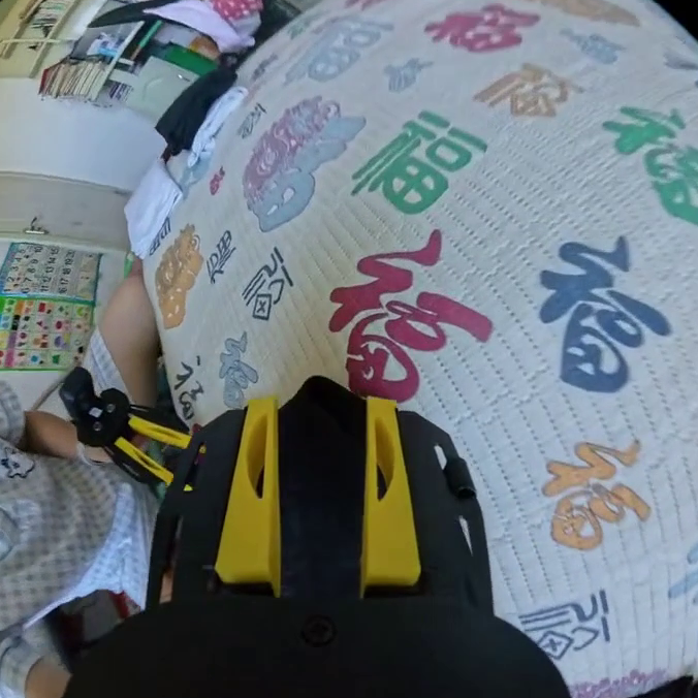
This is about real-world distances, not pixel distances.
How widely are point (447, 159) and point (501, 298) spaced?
127mm

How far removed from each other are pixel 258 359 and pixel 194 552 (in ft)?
0.909

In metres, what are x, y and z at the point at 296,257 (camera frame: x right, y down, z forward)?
(-0.053, -0.097, 0.298)

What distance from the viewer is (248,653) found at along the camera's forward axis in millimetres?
29

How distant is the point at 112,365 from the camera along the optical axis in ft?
1.723

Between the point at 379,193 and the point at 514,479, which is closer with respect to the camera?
the point at 514,479

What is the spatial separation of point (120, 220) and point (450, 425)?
3.095 m

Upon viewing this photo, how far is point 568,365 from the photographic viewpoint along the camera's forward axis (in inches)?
5.91

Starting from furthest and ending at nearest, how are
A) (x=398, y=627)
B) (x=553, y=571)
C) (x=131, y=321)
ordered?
1. (x=131, y=321)
2. (x=553, y=571)
3. (x=398, y=627)

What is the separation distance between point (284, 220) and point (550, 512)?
1.199 feet

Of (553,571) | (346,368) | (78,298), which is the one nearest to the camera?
(553,571)

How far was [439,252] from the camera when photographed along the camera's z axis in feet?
0.679

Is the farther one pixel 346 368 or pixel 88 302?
pixel 88 302

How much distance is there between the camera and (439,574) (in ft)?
0.169

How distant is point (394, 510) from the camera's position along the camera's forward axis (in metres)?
0.067

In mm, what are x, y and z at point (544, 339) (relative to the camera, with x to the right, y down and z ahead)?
(122, -11, 160)

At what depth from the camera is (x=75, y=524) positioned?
0.305 m

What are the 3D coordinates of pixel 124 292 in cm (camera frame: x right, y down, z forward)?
(-53.8, -16.4, 57.7)

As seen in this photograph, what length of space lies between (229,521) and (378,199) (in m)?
0.262

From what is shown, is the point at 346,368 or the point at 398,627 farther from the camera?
the point at 346,368

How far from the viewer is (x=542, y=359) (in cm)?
16.0

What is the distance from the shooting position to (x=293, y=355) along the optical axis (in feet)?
0.933

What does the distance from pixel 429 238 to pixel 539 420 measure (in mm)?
149
